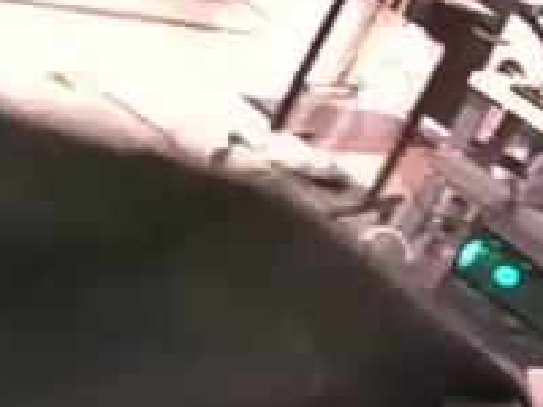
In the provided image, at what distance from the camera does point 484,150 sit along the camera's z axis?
9.827ft

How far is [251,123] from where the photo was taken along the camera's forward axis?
12.942 feet

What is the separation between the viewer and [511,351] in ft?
8.838

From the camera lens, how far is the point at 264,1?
5329mm

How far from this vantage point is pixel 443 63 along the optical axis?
3336 mm

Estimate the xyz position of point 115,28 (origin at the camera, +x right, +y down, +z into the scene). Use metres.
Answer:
(-0.692, -0.800, 4.274)

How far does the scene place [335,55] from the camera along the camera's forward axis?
11.538ft

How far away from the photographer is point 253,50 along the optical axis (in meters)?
4.906

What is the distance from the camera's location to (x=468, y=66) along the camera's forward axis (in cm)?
323.9

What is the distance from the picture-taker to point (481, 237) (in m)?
2.740
